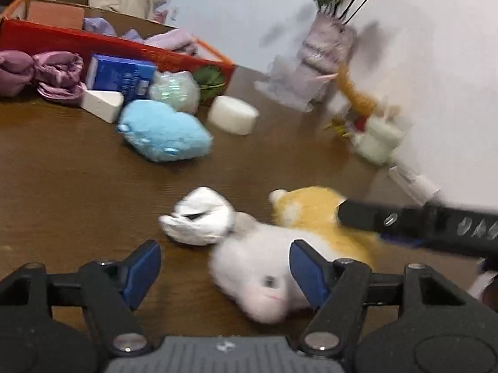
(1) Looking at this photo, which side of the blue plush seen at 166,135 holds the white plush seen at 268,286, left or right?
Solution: Right.
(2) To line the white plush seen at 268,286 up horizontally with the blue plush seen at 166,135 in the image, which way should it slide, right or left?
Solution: Left.
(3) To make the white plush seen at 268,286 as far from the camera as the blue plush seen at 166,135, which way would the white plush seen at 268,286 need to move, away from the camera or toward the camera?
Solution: Away from the camera.
